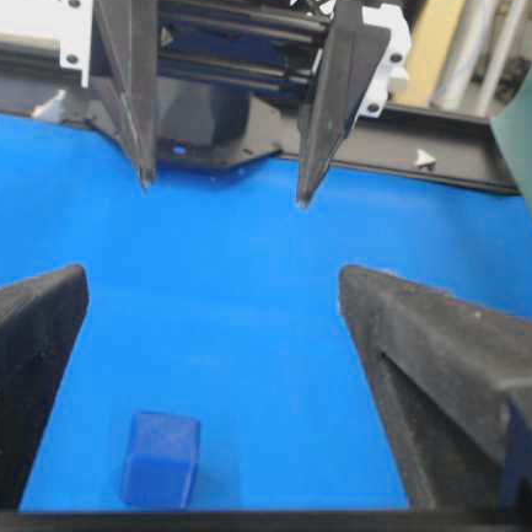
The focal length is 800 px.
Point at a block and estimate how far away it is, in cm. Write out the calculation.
Pixel: (162, 452)
Edges: (125, 456), (197, 468)
Apparent size = √((197 - 125)² + (468 - 456)²) = 73 px
Real size ≈ 3.9 cm
Distance = focal length · real size / apparent size = 800 · 3.9 / 73 = 42.7 cm
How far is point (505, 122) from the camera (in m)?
0.937
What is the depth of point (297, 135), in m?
0.869
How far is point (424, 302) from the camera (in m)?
0.127
